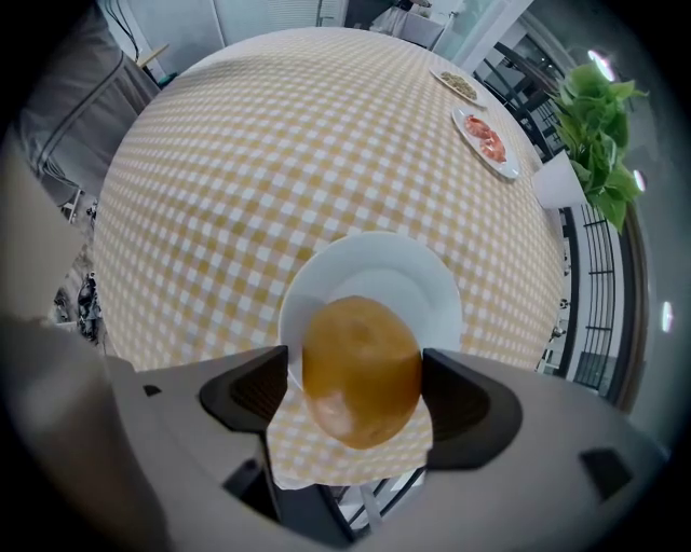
i need the depth for the small white plate seen at (x=373, y=264)
I need it in cm. Return JSON.
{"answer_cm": 12.8}
In this image, which is closer: the point at (x=266, y=312) or the point at (x=378, y=124)? Return JSON.
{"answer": "point at (x=266, y=312)"}
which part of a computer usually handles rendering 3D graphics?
The GPU
If you measured straight from the point at (x=266, y=312) to the point at (x=378, y=124) with a ruler, what would you get? I need it in cm. Return JSON.
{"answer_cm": 22.2}
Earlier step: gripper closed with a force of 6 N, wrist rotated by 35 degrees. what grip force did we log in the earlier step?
The gripper closed with a force of 6 N.
What's the depth to the point at (x=227, y=228)? I need it in cm. Return JSON.
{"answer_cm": 11.5}
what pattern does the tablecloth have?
Checkered
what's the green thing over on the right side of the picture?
A leafy potted plant
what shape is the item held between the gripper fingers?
It's rounded, roughly like an egg.
